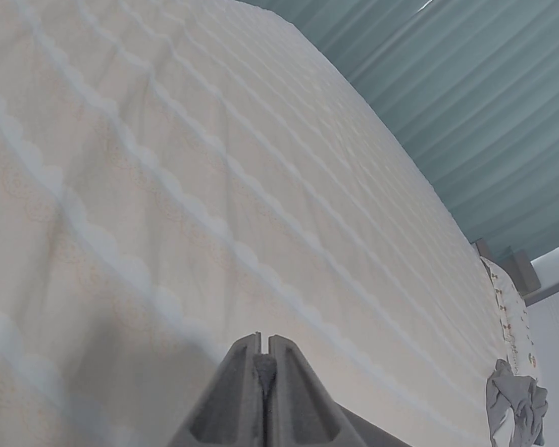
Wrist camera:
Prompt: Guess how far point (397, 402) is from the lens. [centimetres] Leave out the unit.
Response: 25.9

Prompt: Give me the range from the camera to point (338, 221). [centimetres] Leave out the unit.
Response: 34.7

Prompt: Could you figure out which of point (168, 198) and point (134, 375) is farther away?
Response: point (168, 198)

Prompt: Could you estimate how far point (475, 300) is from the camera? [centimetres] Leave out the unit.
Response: 75.4

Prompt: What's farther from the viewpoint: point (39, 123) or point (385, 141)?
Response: point (385, 141)

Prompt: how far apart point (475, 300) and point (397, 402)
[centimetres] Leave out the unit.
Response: 72.2

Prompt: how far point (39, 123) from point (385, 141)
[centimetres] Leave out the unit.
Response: 90.3

